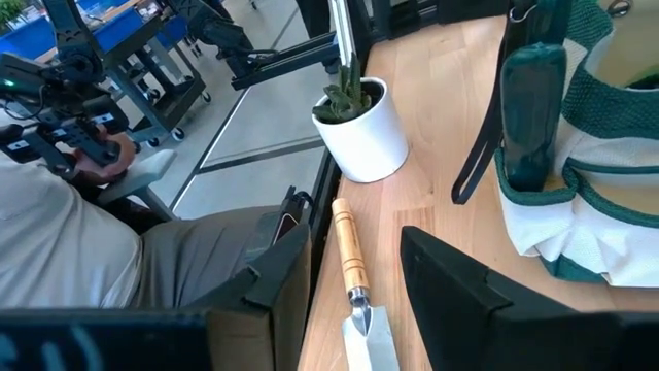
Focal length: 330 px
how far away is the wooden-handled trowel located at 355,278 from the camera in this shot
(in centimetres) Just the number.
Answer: 24.3
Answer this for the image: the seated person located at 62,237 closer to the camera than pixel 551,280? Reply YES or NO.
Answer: NO.
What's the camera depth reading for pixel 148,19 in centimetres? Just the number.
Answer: 278.3
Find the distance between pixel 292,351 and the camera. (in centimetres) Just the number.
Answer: 8.2
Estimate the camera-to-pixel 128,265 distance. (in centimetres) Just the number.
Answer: 62.4
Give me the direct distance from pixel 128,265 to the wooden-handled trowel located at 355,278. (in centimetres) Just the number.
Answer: 55.7
